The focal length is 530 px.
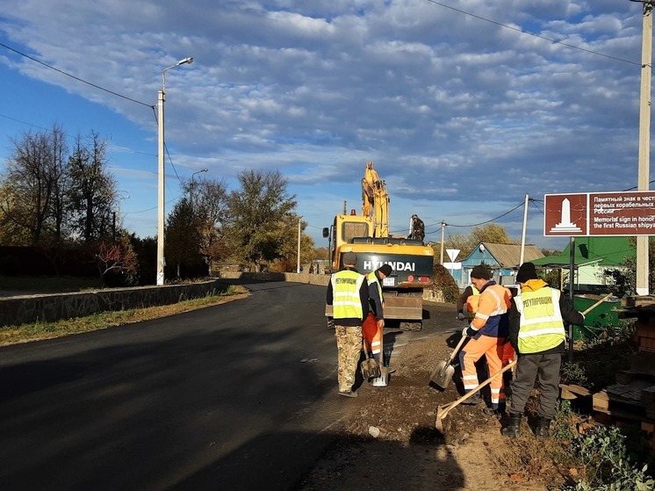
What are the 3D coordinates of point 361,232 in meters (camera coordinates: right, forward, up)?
(1.01, 15.75, 0.39)

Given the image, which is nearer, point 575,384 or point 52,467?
point 52,467

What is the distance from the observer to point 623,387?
5.30 metres

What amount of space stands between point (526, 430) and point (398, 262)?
8099 mm

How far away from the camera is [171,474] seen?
4328 millimetres

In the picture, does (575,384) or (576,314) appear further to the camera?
(575,384)

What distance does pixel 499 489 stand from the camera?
4.11m

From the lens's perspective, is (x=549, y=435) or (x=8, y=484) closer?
(x=8, y=484)

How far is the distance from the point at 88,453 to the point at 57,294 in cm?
1043

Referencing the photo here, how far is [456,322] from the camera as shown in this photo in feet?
55.3

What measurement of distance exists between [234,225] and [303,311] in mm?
47146

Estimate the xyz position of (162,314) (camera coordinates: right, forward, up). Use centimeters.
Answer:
(-532, 1700, -221)

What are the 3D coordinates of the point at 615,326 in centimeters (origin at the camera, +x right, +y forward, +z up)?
(527, 962, -148)

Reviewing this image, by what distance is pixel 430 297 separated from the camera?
2655cm

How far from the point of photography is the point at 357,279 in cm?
721

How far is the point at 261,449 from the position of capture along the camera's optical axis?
5.00 meters

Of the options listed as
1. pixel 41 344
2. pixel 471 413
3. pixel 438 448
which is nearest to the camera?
pixel 438 448

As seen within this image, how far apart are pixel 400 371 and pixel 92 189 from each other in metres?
27.9

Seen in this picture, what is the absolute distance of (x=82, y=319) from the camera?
45.9 feet

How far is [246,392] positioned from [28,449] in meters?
2.89

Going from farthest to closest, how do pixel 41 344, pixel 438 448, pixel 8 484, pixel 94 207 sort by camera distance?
1. pixel 94 207
2. pixel 41 344
3. pixel 438 448
4. pixel 8 484

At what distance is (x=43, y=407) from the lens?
6137mm

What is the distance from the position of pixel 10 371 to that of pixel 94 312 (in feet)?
23.8
